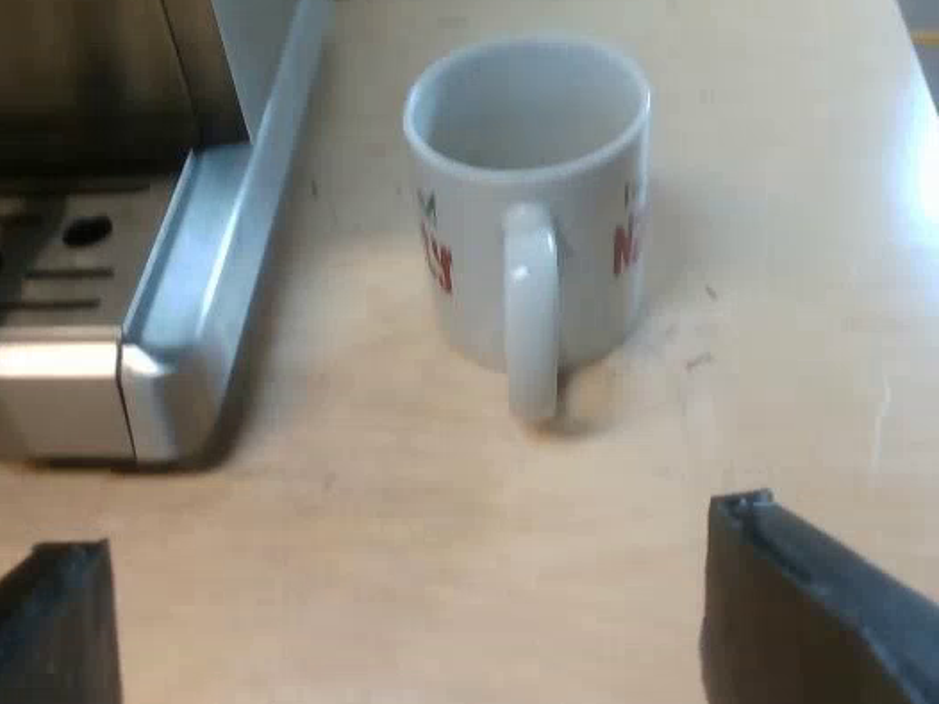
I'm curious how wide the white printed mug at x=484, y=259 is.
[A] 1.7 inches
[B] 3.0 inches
B

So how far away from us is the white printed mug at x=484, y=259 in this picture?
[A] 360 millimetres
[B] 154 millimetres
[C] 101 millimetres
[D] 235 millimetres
A

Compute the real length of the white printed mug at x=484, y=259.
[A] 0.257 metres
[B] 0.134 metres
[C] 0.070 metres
B

